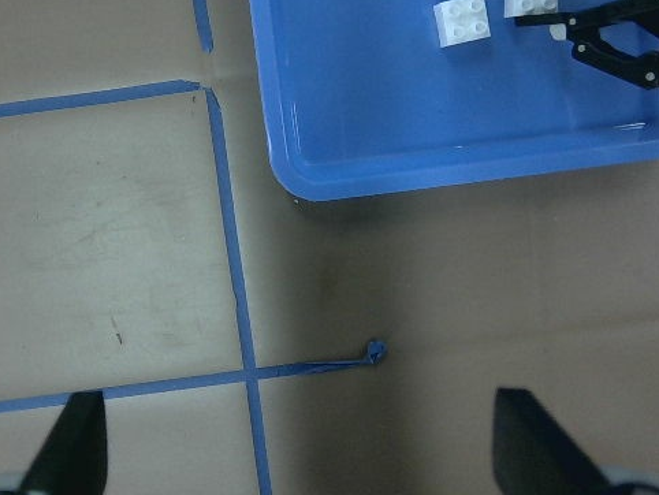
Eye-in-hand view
How much lateral travel brings the tool tip in line with the block @ x=461, y=17? A rough figure will do.

Should be 14 centimetres to the right.

How much more forward travel do the fingers need to be level with the block @ x=461, y=17? A rough figure will do.

32 centimetres from the fingertips.

